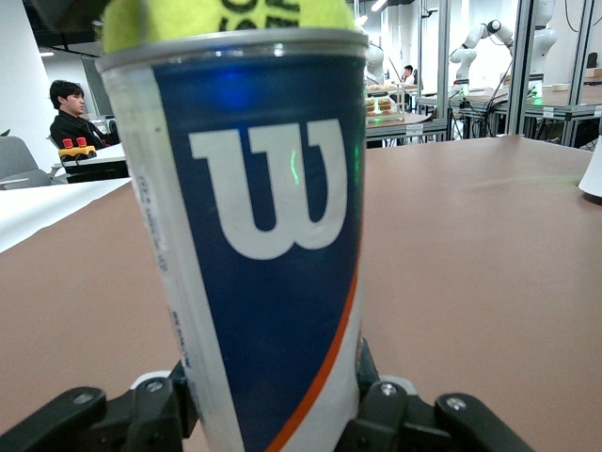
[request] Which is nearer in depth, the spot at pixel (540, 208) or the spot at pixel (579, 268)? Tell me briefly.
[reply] The spot at pixel (579, 268) is closer.
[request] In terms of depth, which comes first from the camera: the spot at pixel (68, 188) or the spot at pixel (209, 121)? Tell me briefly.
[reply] The spot at pixel (209, 121), it seems.
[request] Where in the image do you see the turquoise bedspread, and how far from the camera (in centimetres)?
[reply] The camera can't see the turquoise bedspread from here.
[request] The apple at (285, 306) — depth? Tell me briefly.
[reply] This image doesn't seem to have an apple in it.
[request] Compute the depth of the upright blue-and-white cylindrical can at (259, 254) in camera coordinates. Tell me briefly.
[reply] It's 8.8 centimeters away.
